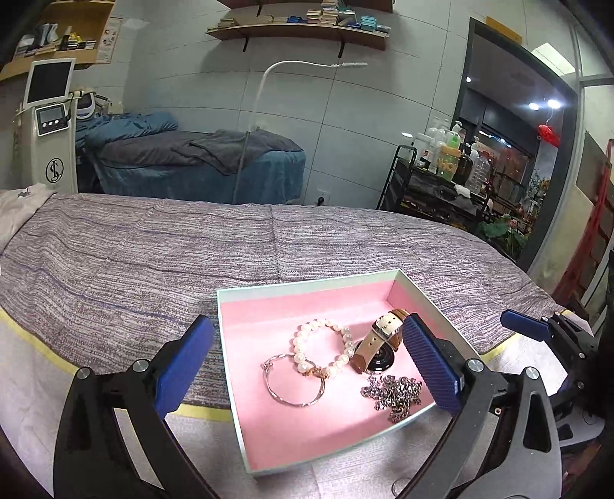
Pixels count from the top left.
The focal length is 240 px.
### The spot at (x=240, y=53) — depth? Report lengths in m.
It's 1.192 meters away.

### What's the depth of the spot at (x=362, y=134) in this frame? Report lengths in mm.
That's 1239 millimeters.

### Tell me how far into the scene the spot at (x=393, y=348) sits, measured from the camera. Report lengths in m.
0.207 meters or so.

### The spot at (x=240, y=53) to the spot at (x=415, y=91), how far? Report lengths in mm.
About 1196 millimeters.

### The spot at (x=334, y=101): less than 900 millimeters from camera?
No.

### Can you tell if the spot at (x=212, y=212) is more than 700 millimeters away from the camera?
No.

